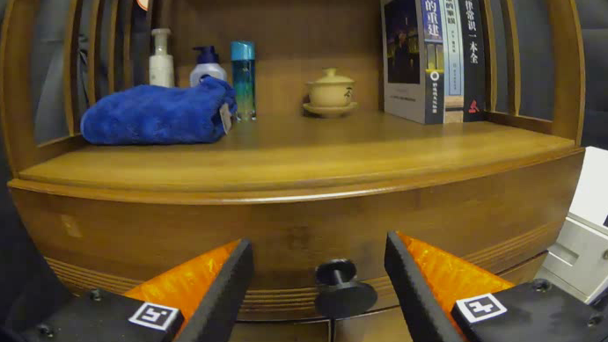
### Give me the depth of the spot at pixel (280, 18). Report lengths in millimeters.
473 mm

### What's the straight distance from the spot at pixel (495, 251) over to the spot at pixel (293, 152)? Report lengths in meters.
0.230 m

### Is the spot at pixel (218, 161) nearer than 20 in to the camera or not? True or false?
True

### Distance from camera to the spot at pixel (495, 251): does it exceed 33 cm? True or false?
False

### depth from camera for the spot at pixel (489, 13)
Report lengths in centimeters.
29.5 cm

